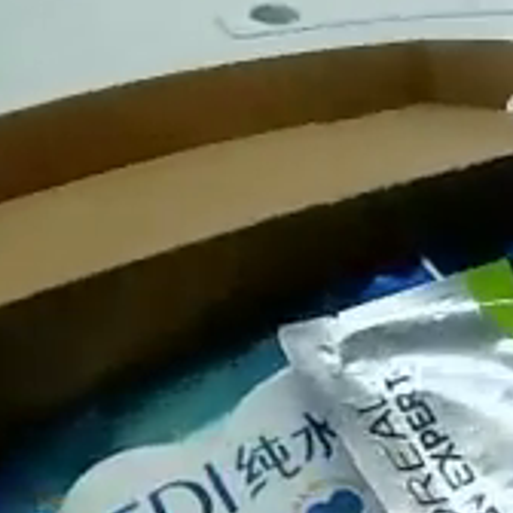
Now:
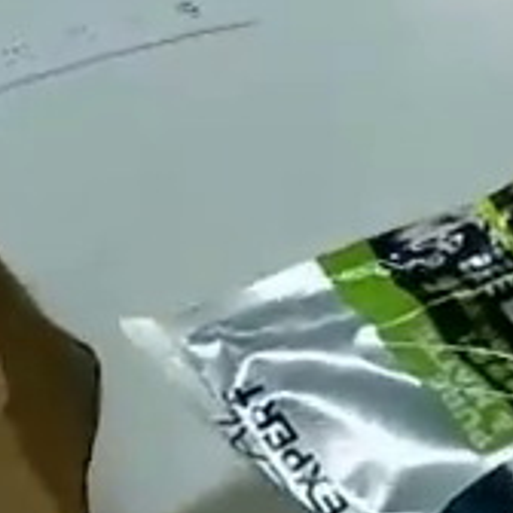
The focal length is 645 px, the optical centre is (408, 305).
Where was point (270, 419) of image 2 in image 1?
moved
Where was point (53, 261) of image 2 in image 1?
hidden
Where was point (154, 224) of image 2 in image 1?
hidden
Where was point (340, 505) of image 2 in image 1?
moved
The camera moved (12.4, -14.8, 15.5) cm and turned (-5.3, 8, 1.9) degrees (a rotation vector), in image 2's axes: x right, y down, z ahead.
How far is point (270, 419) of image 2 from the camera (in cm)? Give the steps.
Same point in image 1: it moved, so can't triangulate
Depth ≈ 14.7 cm
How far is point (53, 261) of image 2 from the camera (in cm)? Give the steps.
Same point in image 1: hidden, so can't triangulate
Depth ≈ 24.4 cm
